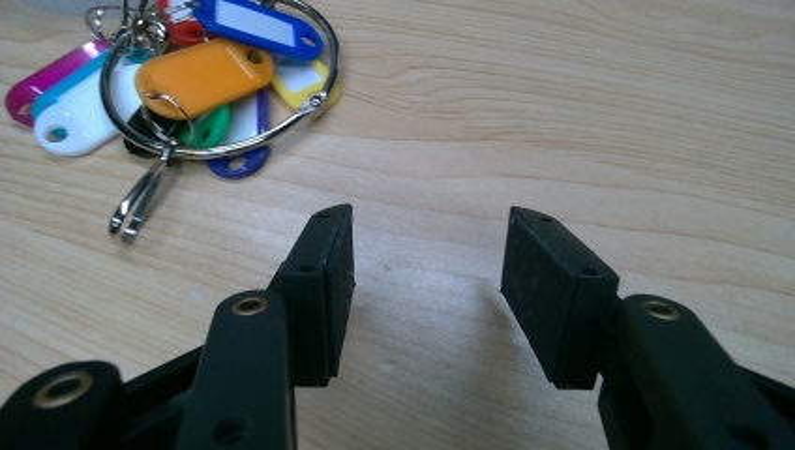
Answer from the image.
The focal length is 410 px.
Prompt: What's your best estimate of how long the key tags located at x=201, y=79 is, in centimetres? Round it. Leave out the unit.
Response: 5

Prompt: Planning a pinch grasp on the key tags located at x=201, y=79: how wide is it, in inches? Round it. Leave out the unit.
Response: 1

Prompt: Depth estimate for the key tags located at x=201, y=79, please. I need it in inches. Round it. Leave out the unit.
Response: 5

